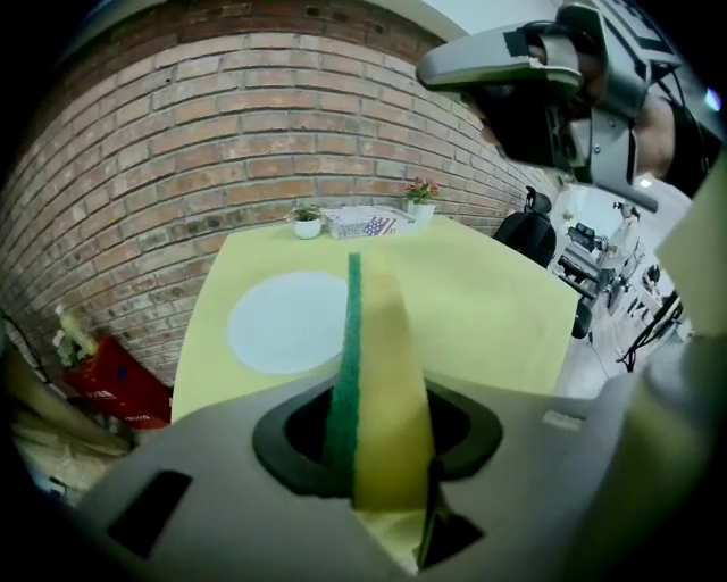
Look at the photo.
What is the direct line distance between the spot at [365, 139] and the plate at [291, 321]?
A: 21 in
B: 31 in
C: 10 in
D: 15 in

A

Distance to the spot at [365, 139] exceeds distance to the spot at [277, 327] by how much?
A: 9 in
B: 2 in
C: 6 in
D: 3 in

A

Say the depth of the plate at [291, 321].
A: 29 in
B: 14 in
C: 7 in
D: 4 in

C

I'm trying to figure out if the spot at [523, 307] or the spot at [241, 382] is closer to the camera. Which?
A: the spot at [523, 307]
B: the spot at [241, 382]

B

